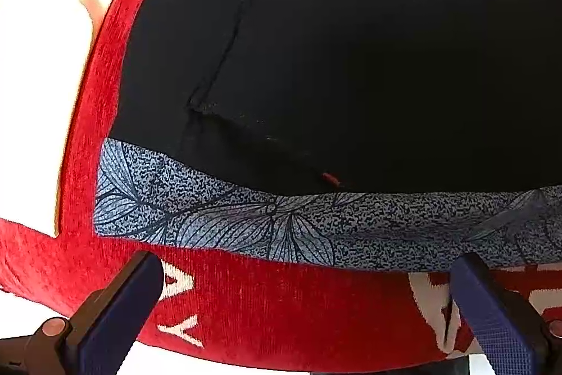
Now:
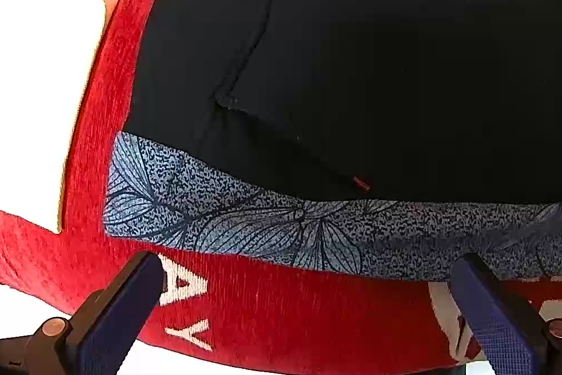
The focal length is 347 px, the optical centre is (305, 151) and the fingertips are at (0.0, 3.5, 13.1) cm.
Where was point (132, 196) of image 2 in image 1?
[118, 197]
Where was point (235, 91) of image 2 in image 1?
[210, 97]
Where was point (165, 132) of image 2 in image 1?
[148, 138]
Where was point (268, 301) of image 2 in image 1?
[252, 296]
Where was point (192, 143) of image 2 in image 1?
[172, 147]
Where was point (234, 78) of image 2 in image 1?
[209, 85]
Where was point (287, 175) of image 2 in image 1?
[268, 175]
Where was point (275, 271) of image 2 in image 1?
[256, 266]
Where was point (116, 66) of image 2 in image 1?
[104, 78]
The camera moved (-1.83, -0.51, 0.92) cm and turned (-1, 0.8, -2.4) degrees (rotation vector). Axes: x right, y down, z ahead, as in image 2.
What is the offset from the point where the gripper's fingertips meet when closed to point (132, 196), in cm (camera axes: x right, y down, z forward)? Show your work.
Match in image 1: (118, 197)
Lens distortion: too large to triangulate
Depth by eye: about 16.6 cm
Right of the camera: about -9.1 cm
Down from the camera: about 2.4 cm
Offset = (right, down, depth) - fingertips = (-9.1, 2.4, 16.6) - (0.0, 3.5, 13.1) = (-9.1, -1.1, 3.5) cm
Between the fingers? no
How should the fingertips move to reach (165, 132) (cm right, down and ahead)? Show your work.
Match in image 1: (148, 138)
Lens distortion: too large to triangulate
Depth by eye: about 17.1 cm
Right of the camera: about -7.3 cm
Down from the camera: about -1.0 cm
Offset = (right, down, depth) - fingertips = (-7.3, -1.0, 17.1) - (0.0, 3.5, 13.1) = (-7.3, -4.5, 4.0) cm
Between the fingers? no
